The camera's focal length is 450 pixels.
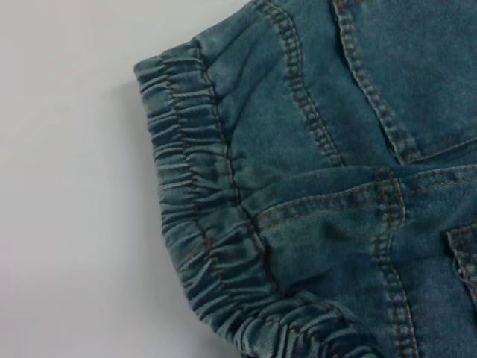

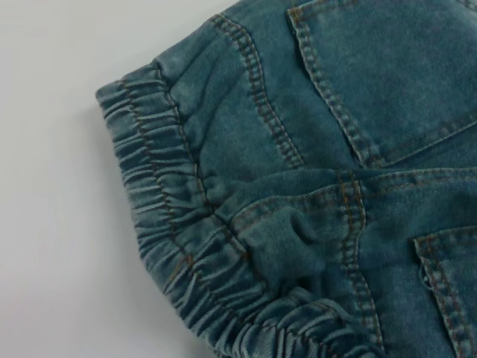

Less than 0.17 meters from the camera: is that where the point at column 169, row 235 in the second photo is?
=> no
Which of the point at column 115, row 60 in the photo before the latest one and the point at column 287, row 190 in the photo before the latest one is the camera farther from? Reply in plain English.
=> Looks like the point at column 115, row 60 in the photo before the latest one.
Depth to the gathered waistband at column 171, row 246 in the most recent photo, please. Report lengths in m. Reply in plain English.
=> Close to 0.246 meters.
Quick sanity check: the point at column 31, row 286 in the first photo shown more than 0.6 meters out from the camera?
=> no
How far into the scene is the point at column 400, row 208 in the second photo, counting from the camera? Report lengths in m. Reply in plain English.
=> Roughly 0.240 meters from the viewpoint.
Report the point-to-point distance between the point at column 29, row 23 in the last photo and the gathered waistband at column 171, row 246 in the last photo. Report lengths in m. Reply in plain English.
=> It comes to 0.199 meters.
